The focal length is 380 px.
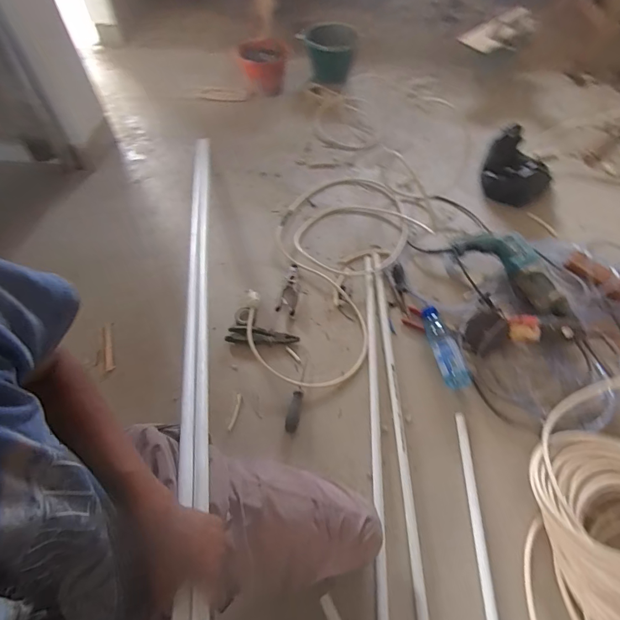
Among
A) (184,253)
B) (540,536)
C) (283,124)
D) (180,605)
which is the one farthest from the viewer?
(283,124)

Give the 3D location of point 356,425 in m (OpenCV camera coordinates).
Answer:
(0.108, 0.267, 0.878)

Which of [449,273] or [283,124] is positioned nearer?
[449,273]

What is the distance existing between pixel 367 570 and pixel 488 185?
1195 millimetres

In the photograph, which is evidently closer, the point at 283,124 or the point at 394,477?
the point at 394,477

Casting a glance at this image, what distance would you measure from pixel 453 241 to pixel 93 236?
112.1cm

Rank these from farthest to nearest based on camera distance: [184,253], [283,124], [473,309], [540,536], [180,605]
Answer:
[283,124]
[184,253]
[473,309]
[540,536]
[180,605]

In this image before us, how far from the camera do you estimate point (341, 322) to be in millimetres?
1036

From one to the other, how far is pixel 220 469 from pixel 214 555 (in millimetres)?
140

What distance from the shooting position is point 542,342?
942 mm

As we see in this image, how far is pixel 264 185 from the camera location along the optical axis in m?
1.319

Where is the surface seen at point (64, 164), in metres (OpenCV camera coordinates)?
(-0.887, -0.524, 1.373)

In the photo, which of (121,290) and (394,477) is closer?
(394,477)

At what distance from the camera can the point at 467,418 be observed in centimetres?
91.9

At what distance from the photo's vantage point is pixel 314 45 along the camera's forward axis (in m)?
1.621

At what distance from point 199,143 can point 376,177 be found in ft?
2.255

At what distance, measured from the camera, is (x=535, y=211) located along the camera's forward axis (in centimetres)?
126.6

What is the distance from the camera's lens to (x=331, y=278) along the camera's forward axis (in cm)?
111.1

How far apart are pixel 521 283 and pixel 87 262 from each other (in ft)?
4.095

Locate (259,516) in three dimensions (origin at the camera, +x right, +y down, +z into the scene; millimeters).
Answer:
(-75, 305, 561)

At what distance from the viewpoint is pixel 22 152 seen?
1341 millimetres

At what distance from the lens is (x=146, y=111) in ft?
5.039

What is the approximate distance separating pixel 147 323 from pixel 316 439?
1.828 feet
